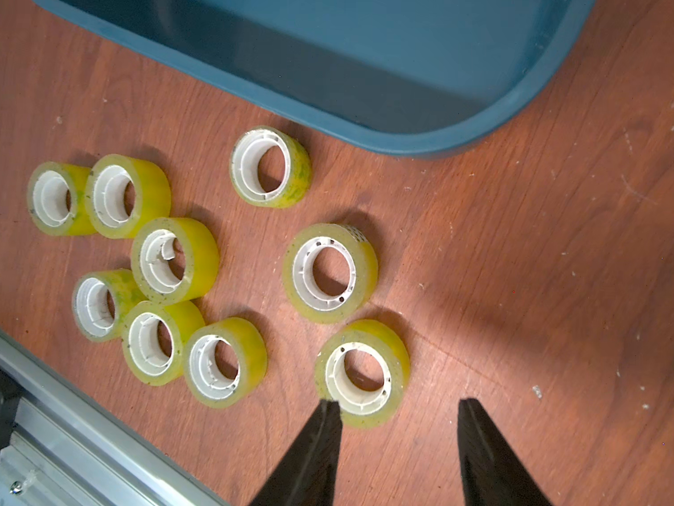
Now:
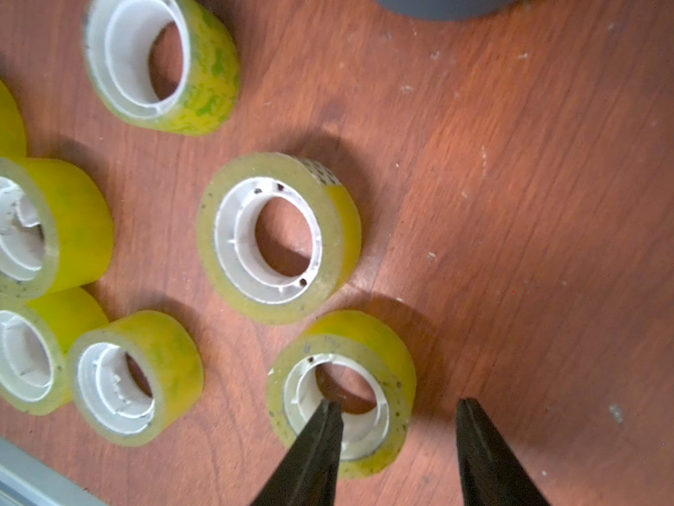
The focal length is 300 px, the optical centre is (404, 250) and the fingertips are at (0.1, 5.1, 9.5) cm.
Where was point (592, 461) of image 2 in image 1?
[524, 425]
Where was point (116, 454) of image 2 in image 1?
[194, 425]
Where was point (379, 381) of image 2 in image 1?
[386, 360]
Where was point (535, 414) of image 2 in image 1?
[486, 392]
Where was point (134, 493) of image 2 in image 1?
[203, 457]
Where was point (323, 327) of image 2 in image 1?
[352, 327]
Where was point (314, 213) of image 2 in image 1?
[352, 258]
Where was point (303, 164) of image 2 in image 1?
[347, 230]
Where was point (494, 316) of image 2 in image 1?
[459, 324]
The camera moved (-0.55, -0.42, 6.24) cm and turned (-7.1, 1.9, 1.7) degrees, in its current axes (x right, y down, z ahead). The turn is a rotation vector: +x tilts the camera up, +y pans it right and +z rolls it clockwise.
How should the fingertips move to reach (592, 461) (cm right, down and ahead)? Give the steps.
In image 1: (524, 425)
Lens distortion: small
With the camera's turn undone = (524, 425) rotated by (7.1, -1.9, -1.7) degrees = (510, 373)
Shift in y = 373 - 461 = -88 px
Pixels from centre = 373 - 250 = 123 px
Depth = (focal length * move down - pixels from centre * move ahead) / shift = (300 * (-0.42) - 123 * 6.24) / (-88) = (-126 - 767.52) / (-88) = -893.52 / (-88) = 10.2 cm
Right of the camera: about 6.4 cm
Down from the camera: about 6.7 cm
Offset = (right, down, depth) - fingertips = (6.4, 6.7, 10.2) - (0.1, 5.1, 9.5) = (6.3, 1.6, 0.7) cm
Between the fingers? no
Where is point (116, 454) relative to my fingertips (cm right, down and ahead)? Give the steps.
In image 1: (194, 425)
Lens distortion: small
With the camera's turn undone = (194, 425) rotated by (7.1, -1.9, -1.7) degrees = (197, 387)
Shift in x = 197 - 116 = 81 px
Pixels from centre = 197 - 404 = -207 px
Depth = (focal length * move right - pixels from centre * move ahead) / shift = (300 * (-0.55) - (-207) * 6.24) / 81 = (-165 - (-1291.68)) / 81 = 1126.68 / 81 = 13.9 cm
Right of the camera: about -13.4 cm
Down from the camera: about 8.9 cm
Offset = (right, down, depth) - fingertips = (-13.4, 8.9, 13.9) - (0.1, 5.1, 9.5) = (-13.5, 3.8, 4.4) cm
Between the fingers? no
